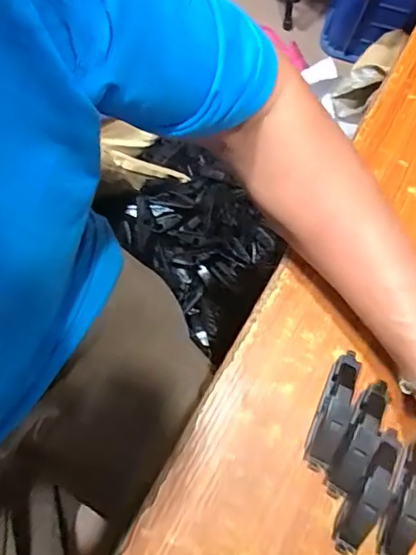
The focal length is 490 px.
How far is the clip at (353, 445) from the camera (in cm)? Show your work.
Endpoints: (385, 383), (336, 494)
Physical span ≈ 8.3 cm
Span in pixels = √((385 - 336)² + (494 - 383)²) = 121 px
Distance from the camera = focal length · physical span / span in pixels = 490 · 8.3 / 121 = 33.6 cm
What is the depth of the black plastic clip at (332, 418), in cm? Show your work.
Endpoints: (353, 354), (315, 469)
Physical span ≈ 8.4 cm
Span in pixels = √((353 - 315)² + (469 - 354)²) = 121 px
Distance from the camera = focal length · physical span / span in pixels = 490 · 8.4 / 121 = 34.0 cm
